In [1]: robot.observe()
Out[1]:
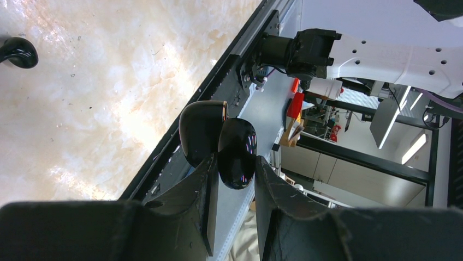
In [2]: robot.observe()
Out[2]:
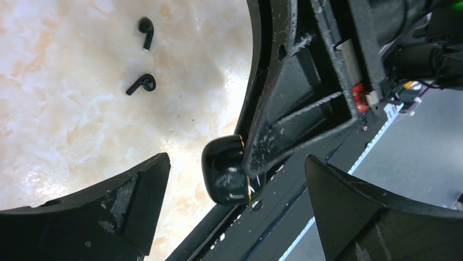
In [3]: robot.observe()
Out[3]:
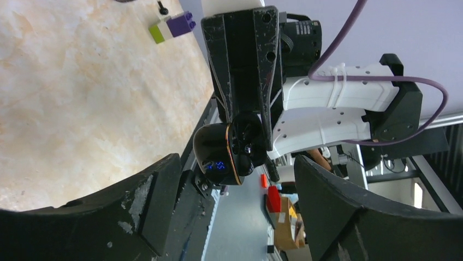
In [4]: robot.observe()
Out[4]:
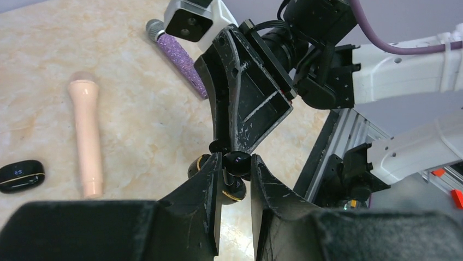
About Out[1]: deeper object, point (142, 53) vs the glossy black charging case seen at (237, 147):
point (142, 53)
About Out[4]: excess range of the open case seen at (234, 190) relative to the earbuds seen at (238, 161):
5 cm
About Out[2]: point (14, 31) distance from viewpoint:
20 cm
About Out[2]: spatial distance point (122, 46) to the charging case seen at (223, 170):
17 cm
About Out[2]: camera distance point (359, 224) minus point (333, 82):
-6 cm
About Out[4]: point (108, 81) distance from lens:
49 cm
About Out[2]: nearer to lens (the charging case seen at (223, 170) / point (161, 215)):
the charging case seen at (223, 170)
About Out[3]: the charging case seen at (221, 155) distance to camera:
16 cm
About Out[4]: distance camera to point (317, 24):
25 cm
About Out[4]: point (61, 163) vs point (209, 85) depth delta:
13 cm
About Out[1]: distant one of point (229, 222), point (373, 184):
point (373, 184)
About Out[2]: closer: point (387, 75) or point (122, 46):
point (122, 46)
